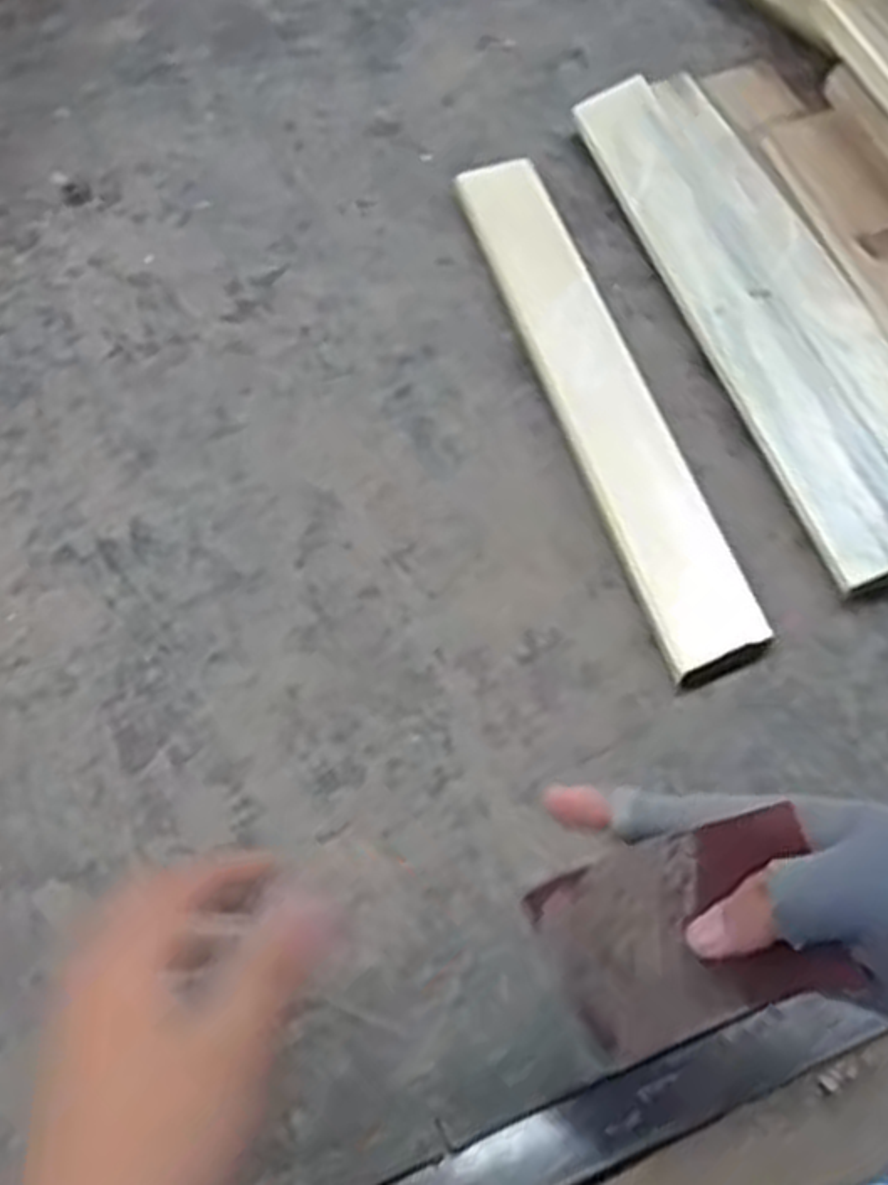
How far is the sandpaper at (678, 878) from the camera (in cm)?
42.9
